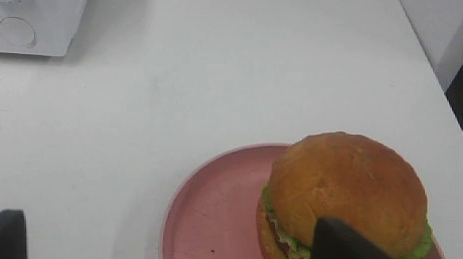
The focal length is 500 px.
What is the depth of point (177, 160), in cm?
45.6
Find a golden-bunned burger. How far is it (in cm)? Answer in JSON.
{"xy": [345, 191], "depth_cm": 31.1}
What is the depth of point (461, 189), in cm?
44.9
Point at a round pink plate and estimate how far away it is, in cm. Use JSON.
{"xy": [214, 247], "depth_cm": 39.4}
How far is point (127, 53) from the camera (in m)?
0.550
